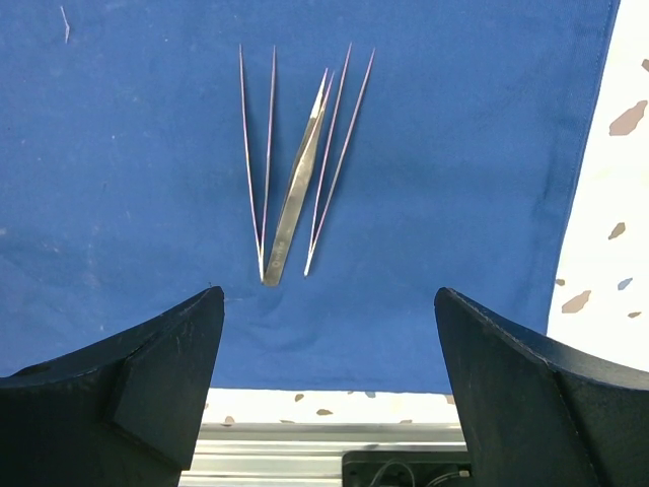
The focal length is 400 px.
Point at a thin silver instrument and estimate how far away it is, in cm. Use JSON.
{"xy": [305, 159], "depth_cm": 21.9}
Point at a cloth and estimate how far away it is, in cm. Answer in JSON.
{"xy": [125, 208], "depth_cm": 23.5}
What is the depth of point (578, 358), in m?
0.081
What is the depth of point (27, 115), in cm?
21.6
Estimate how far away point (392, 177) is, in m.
0.224
